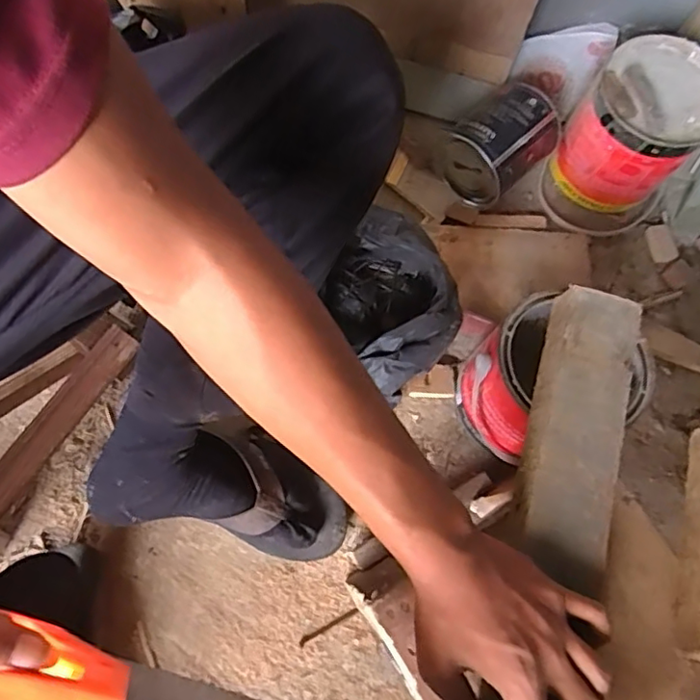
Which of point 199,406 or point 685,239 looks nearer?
point 199,406

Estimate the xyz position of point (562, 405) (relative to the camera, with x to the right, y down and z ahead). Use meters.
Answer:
(0.161, 0.042, 0.441)

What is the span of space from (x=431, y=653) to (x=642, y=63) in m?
0.711

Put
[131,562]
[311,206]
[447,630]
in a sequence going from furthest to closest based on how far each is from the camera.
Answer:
[131,562] > [311,206] > [447,630]

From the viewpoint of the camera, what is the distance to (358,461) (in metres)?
0.320

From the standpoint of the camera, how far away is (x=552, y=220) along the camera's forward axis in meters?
0.785

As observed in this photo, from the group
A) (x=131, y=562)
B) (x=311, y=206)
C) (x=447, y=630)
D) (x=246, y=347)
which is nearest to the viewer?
(x=246, y=347)

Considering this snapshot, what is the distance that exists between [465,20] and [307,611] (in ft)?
2.422

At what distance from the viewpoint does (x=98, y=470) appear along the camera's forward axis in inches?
20.85

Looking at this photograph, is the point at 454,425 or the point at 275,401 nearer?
the point at 275,401

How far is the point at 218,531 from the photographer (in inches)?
24.54

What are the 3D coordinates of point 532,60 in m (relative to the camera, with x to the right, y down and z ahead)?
(0.274, -0.436, 0.862)

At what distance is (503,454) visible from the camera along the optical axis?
0.648 m

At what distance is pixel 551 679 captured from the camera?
0.349 meters

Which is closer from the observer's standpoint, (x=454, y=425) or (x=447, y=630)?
(x=447, y=630)

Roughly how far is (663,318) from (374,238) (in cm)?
41.8

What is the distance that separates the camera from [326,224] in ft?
1.337

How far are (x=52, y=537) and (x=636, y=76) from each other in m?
0.857

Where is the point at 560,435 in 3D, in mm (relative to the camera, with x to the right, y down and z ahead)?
(156, 64, 432)

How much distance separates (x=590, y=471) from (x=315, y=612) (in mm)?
341

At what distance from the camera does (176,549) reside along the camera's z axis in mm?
615

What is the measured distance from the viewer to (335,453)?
1.035ft

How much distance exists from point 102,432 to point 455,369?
43.8 cm
